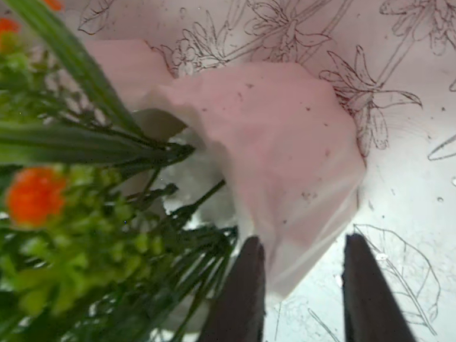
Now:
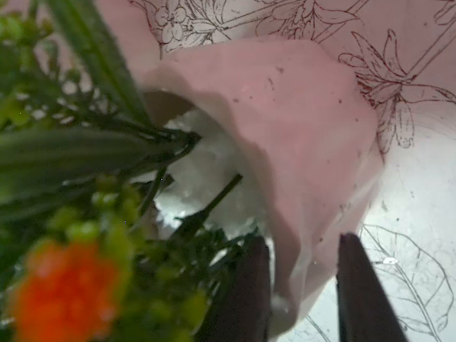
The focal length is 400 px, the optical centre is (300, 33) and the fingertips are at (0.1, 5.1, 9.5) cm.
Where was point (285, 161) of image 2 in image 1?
[248, 155]
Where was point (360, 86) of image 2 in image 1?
[338, 98]
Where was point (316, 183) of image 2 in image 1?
[280, 176]
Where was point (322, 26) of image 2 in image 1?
[302, 49]
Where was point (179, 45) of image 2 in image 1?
[185, 77]
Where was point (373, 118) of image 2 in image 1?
[350, 125]
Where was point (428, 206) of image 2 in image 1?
[407, 201]
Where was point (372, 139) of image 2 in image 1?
[351, 144]
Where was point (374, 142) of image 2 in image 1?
[354, 146]
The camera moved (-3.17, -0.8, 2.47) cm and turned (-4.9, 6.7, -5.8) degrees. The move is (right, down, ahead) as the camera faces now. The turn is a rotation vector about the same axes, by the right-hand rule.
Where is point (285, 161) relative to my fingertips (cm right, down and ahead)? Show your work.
In image 1: (248, 155)
Lens distortion: small
With the camera's turn undone = (248, 155) rotated by (4.9, -6.7, 5.8) degrees = (191, 113)
Shift in x = 191 - 285 = -94 px
Pixels from centre = 191 - 300 = -109 px
Depth = (focal length * move right - pixels from centre * move ahead) / shift = (400 * (-3.17) - (-109) * 2.47) / (-94) = (-1268 - (-269.23)) / (-94) = -998.77 / (-94) = 10.6 cm
Right of the camera ~ -0.4 cm
Down from the camera ~ 3.2 cm
Offset = (right, down, depth) - fingertips = (-0.4, 3.2, 10.6) - (0.1, 5.1, 9.5) = (-0.5, -1.9, 1.1) cm
Is that point where the fingertips would close? no
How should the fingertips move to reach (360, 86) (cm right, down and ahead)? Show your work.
In image 1: (338, 98)
Lens distortion: small
With the camera's turn undone = (338, 98) rotated by (4.9, -6.7, 5.8) degrees = (286, 64)
Shift in x = 286 - 360 = -74 px
Pixels from centre = 286 - 300 = -14 px
Depth = (focal length * move right - pixels from centre * move ahead) / shift = (400 * (-3.17) - (-14) * 2.47) / (-74) = (-1268 - (-34.58)) / (-74) = -1233.42 / (-74) = 16.7 cm
Right of the camera = (x - centre x) * depth / focal length = (360 - 300) * 16.7 / 400 = 2.5 cm
Down from the camera = (y - centre y) * depth / focal length = (86 - 33) * 16.7 / 400 = 2.2 cm
Offset = (right, down, depth) - fingertips = (2.5, 2.2, 16.7) - (0.1, 5.1, 9.5) = (2.4, -2.9, 7.2) cm
Is that point where the fingertips would close? no
